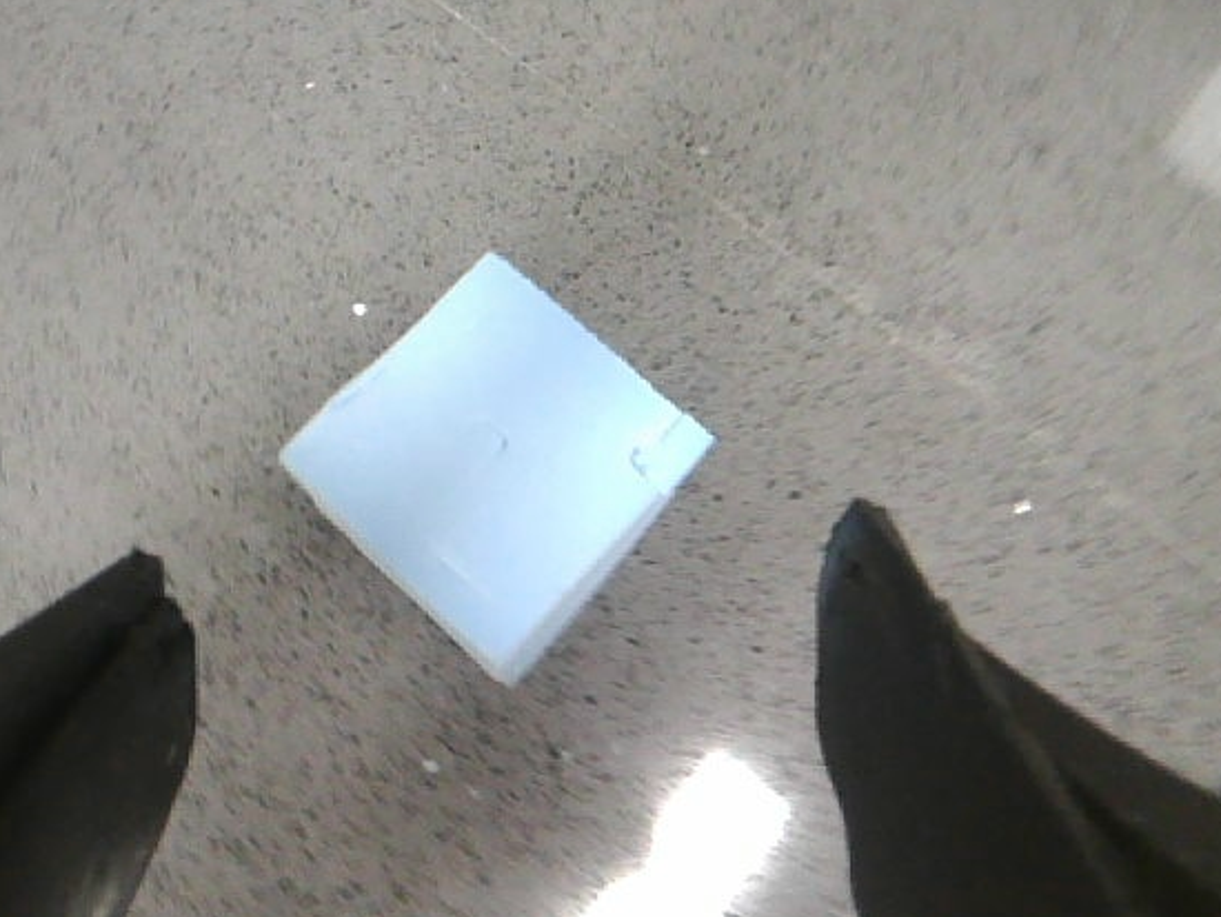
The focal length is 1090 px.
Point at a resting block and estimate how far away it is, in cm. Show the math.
Location: (498, 460)
Opposite edges: (390, 575), (604, 347)
Apparent span = sqrt((604 - 390)^2 + (575 - 347)^2) = 313 px
Real span ≈ 6.0 cm
Depth = focal length * real span / apparent span = 1090 * 6.0 / 313 = 20.9 cm
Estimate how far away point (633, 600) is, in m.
0.32
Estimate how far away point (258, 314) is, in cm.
34.1
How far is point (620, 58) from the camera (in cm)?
37.1
